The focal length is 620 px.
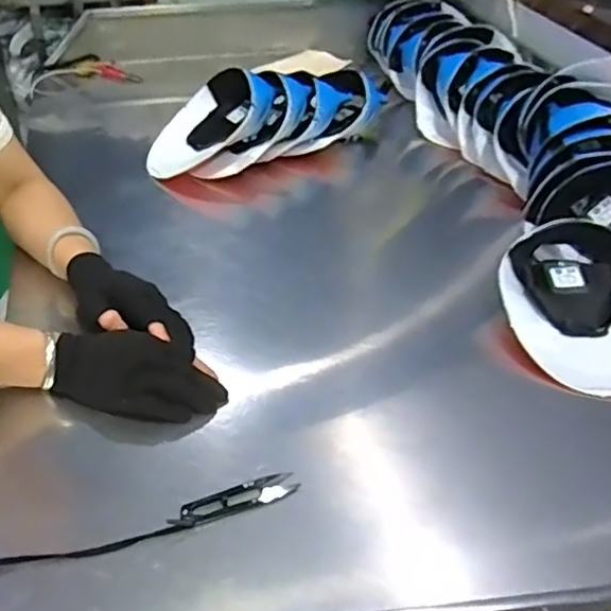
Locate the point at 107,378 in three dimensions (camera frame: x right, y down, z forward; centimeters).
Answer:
(-18.6, 6.9, 54.5)

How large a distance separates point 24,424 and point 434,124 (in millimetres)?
781

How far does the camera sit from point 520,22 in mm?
1170

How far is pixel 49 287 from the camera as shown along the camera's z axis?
2.382 ft

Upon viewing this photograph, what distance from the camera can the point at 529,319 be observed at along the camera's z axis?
27.48 inches

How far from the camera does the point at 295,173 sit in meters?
0.95

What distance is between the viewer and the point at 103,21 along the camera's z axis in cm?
117.6

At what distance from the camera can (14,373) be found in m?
0.53

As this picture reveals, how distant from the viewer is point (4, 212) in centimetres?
72.0

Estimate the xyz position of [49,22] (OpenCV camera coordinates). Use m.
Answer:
(-0.520, -0.560, 1.214)

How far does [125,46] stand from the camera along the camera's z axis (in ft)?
3.97

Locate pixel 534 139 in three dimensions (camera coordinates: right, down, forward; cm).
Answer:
(27.6, -20.5, 89.8)

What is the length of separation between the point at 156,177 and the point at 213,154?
0.291ft

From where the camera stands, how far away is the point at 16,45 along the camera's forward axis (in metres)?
1.22
